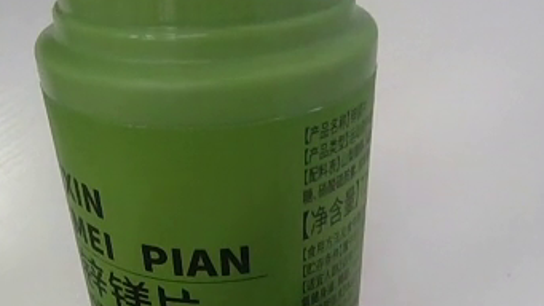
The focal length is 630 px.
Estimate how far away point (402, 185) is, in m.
0.426
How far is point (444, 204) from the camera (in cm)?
42.7
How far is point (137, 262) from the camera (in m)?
0.087
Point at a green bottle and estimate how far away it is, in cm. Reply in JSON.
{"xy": [206, 51], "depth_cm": 7.1}
